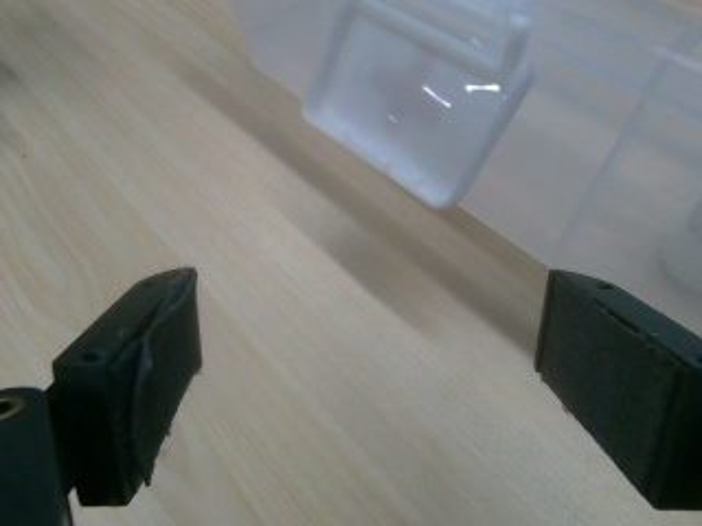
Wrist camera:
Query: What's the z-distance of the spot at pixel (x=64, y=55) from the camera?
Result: Maybe 0.283 m.
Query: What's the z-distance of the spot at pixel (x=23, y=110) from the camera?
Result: Maybe 0.261 m.
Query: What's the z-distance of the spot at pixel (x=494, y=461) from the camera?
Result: Maybe 0.161 m.
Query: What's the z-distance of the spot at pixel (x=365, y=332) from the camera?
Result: Maybe 0.186 m.
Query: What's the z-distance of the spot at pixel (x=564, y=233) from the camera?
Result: Maybe 0.204 m.
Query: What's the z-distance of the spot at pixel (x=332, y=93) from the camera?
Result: Maybe 0.168 m.
